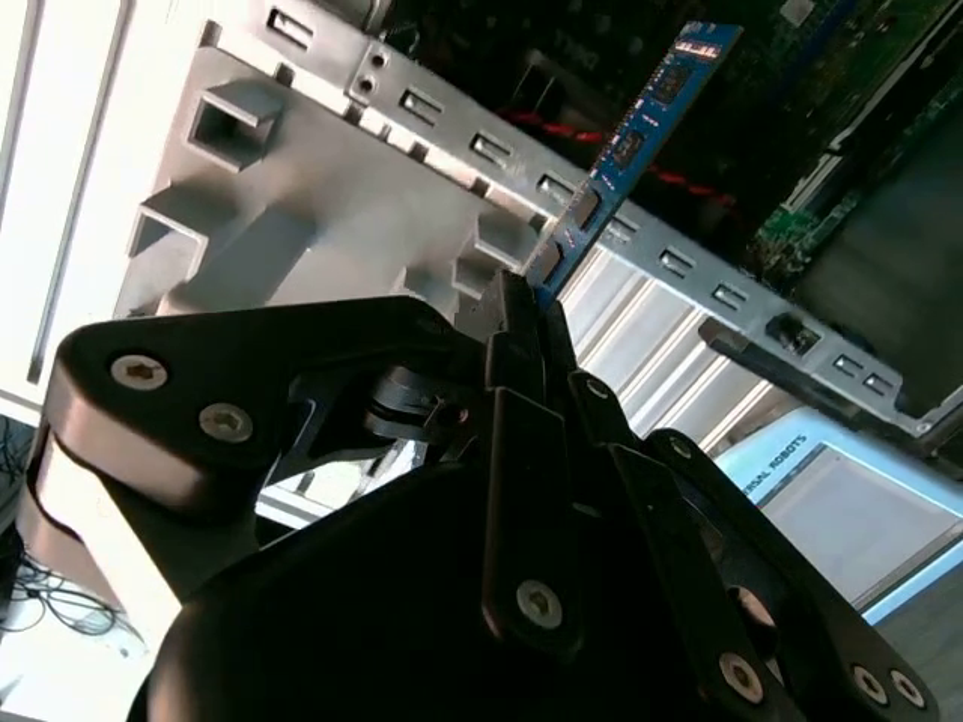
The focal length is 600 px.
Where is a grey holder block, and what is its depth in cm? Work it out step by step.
Pixel: (235, 113)
Opposite edges: (197, 108), (270, 135)
Apparent size = sqrt((270 - 197)^2 + (135 - 108)^2) = 78 px
Real size ≈ 3.9 cm
Depth = focal length * real size / apparent size = 600 * 3.9 / 78 = 30.0 cm
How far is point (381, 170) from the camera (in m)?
0.330
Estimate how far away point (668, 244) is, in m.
0.179
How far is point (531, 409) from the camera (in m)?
0.102
